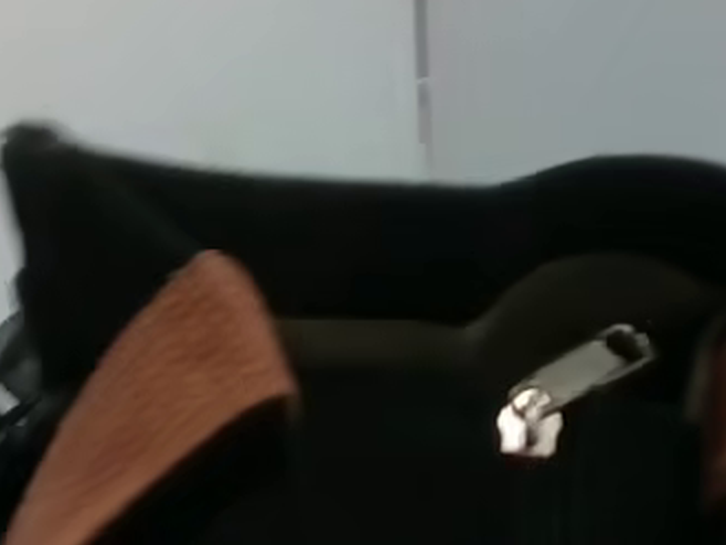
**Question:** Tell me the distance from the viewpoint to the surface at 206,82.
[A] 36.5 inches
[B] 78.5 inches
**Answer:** A

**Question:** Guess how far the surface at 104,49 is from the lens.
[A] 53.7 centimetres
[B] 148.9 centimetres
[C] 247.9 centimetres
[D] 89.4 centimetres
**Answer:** D

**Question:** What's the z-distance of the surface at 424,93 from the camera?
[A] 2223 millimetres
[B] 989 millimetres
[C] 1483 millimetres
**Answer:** B

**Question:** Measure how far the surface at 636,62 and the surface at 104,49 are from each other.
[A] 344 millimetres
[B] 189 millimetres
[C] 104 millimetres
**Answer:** A

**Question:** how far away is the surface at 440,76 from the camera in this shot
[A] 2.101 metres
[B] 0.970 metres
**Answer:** B

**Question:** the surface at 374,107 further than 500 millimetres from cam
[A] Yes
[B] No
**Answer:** A

